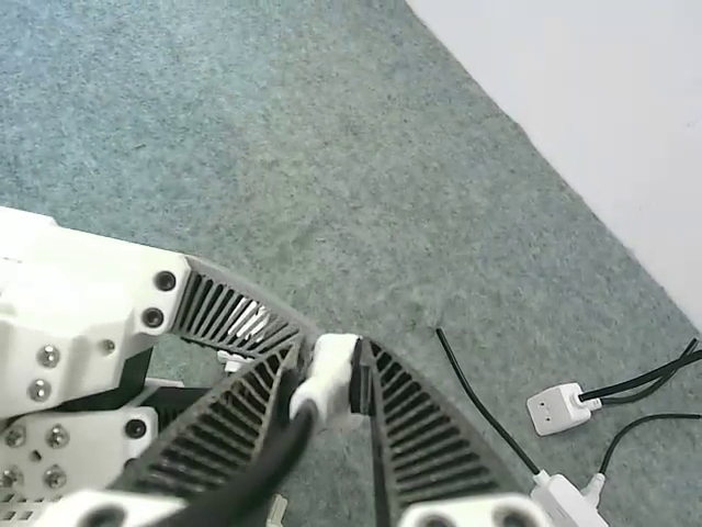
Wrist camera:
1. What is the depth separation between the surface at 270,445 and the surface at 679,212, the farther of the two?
0.381 m
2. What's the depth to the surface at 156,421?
0.136 m
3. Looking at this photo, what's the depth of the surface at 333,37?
0.588 m
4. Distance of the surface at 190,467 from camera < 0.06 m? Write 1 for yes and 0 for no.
0
